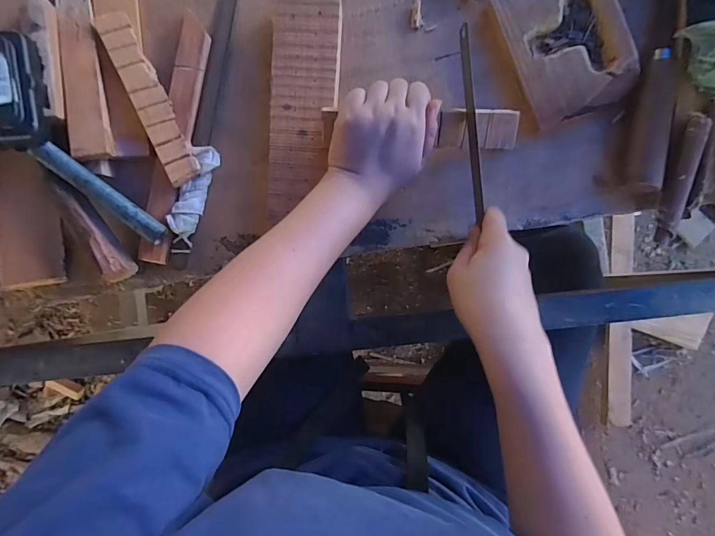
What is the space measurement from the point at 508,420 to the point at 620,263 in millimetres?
887

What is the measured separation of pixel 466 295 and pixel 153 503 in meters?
0.254

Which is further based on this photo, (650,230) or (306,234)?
(650,230)

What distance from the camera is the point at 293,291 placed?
32.8 cm

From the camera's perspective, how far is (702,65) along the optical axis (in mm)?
360

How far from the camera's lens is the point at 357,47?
17.15 inches

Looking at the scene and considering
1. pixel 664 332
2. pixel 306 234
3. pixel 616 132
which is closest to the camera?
pixel 306 234

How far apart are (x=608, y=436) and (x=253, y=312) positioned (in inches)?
44.03

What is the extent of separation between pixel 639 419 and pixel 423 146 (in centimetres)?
106.2

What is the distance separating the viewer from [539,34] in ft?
1.325

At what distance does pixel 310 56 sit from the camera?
16.30 inches

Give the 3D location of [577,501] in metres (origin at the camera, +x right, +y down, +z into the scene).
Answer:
(0.163, 0.172, 0.296)

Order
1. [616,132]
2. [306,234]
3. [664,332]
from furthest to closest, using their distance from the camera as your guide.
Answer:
[664,332], [616,132], [306,234]

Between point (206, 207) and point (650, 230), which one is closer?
point (206, 207)

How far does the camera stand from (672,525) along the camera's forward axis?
1036 mm

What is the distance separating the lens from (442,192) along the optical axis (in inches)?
16.46

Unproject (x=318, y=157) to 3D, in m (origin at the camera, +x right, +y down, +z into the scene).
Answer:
(-0.038, -0.108, 0.404)

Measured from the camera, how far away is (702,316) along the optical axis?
1.005 metres

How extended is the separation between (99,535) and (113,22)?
468mm

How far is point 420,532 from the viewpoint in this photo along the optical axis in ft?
0.757

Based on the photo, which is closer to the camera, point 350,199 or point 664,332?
point 350,199

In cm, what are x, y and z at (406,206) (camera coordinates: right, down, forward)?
(5.1, -6.4, 42.4)

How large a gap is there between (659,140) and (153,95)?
0.490 metres
